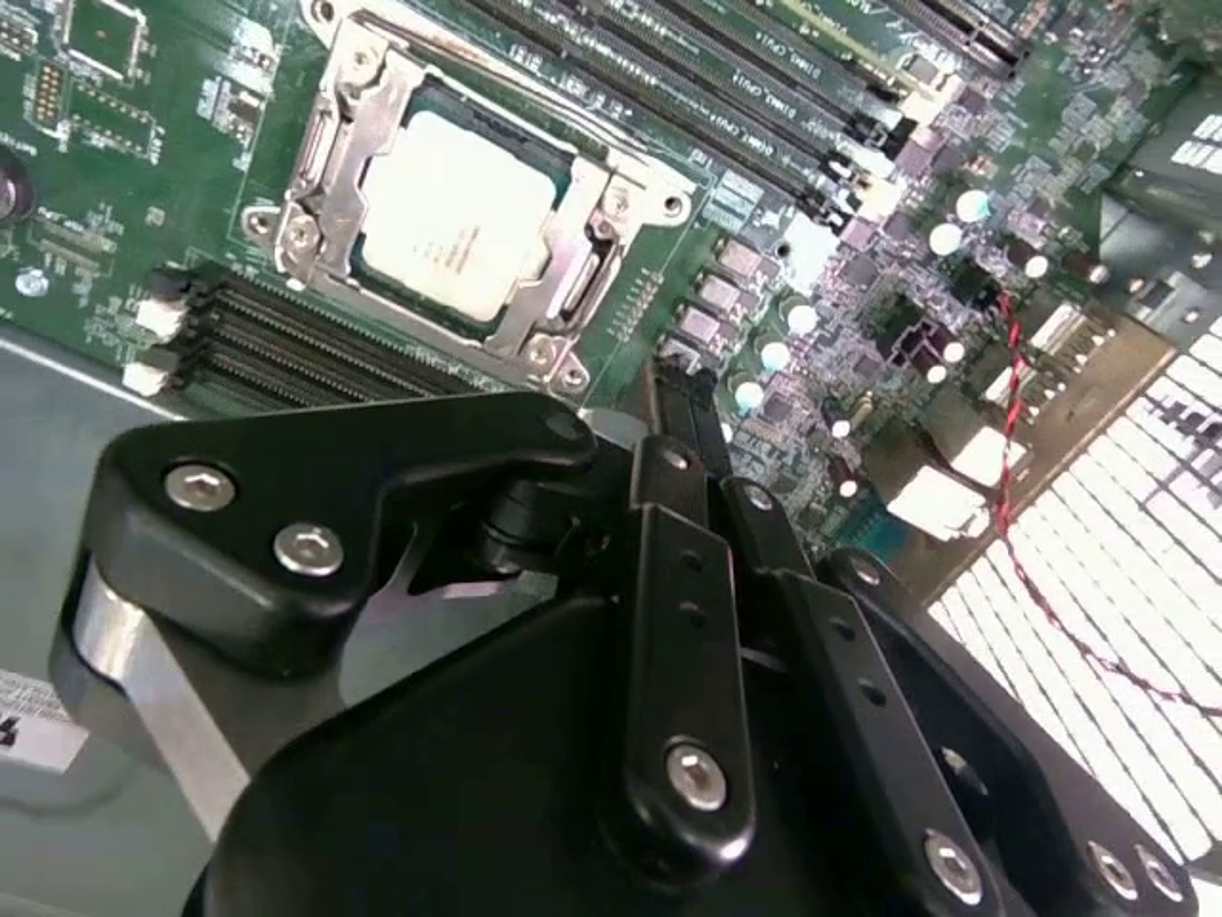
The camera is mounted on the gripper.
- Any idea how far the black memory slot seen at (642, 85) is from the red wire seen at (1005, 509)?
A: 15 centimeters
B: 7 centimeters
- A: 15 centimeters
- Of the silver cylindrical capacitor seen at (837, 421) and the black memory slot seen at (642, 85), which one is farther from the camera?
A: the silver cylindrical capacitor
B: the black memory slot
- A: the silver cylindrical capacitor
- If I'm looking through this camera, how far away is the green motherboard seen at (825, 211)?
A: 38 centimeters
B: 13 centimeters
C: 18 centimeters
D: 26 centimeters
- C: 18 centimeters
